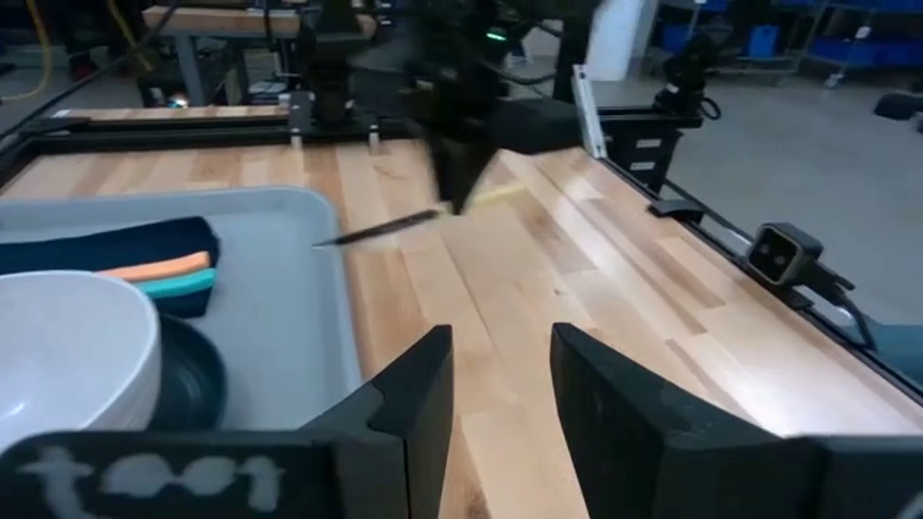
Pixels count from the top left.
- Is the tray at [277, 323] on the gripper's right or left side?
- Pretty sure it's left.
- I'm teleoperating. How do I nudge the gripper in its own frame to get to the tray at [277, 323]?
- Move 15.4 centimeters left, 10.9 centimeters down and 22.2 centimeters forward.
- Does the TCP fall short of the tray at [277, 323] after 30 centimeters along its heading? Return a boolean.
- False
